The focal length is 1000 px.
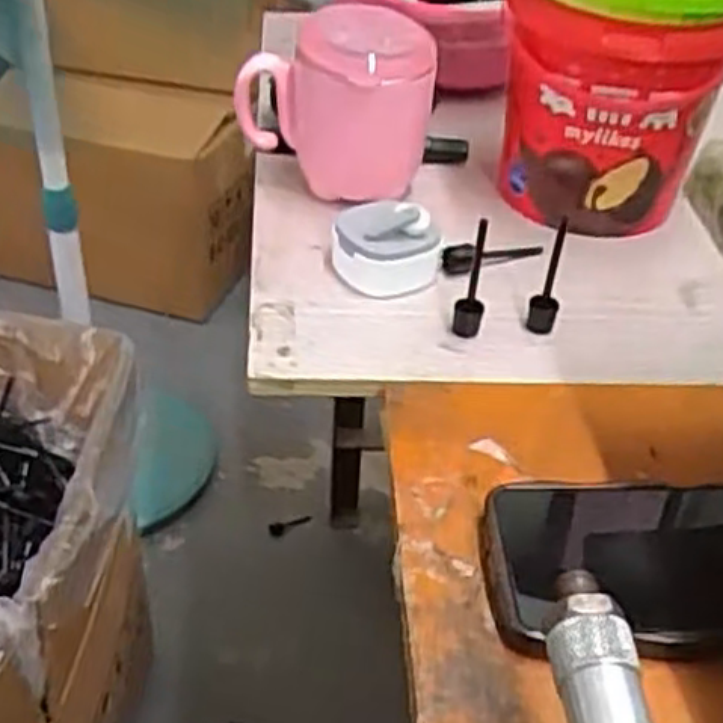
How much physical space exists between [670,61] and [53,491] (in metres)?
0.658

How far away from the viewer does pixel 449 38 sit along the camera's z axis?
669 millimetres

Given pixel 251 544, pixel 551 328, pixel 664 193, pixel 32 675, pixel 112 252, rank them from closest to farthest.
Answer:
pixel 551 328
pixel 664 193
pixel 32 675
pixel 251 544
pixel 112 252

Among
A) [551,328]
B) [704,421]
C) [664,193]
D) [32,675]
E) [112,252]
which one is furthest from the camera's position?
[112,252]

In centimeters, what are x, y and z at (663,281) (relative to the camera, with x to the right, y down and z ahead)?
(16.4, -4.3, 55.1)

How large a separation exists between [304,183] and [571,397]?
0.229m

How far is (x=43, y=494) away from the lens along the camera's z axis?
91.1 cm

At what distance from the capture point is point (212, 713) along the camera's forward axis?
111.8 cm

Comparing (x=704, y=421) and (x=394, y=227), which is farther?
(x=394, y=227)

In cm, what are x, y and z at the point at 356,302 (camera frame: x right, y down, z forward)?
(-0.3, -3.0, 52.5)

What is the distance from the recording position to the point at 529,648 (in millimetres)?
349

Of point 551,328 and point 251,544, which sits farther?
point 251,544

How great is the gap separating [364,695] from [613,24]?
0.845 metres

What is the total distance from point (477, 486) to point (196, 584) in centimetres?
93.8

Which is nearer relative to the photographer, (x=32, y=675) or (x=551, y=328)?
(x=551, y=328)

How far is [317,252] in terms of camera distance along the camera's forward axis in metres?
0.565

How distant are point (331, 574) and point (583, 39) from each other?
88.4cm

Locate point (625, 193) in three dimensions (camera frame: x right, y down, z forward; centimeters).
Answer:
(14.7, -9.3, 56.6)

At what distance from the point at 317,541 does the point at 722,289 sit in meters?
0.855

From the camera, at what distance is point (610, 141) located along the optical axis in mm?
546

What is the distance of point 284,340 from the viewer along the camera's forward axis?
490 millimetres

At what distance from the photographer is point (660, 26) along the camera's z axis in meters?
0.501

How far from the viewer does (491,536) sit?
0.388 metres
